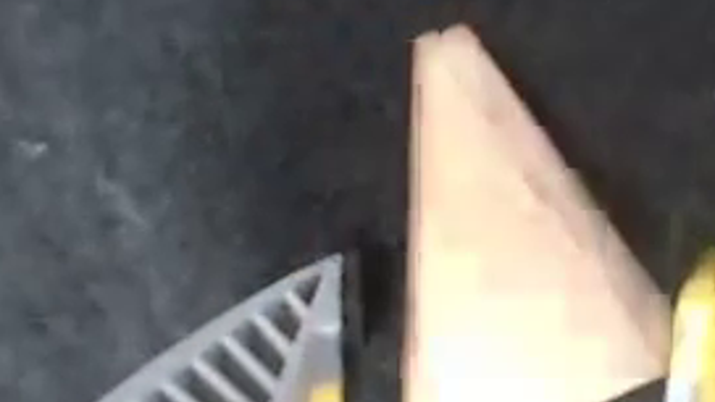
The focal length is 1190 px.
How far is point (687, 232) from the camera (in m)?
0.11
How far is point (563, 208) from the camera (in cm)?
10.9
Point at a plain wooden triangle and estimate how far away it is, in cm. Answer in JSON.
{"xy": [487, 274], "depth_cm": 11.2}
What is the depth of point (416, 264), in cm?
11.1
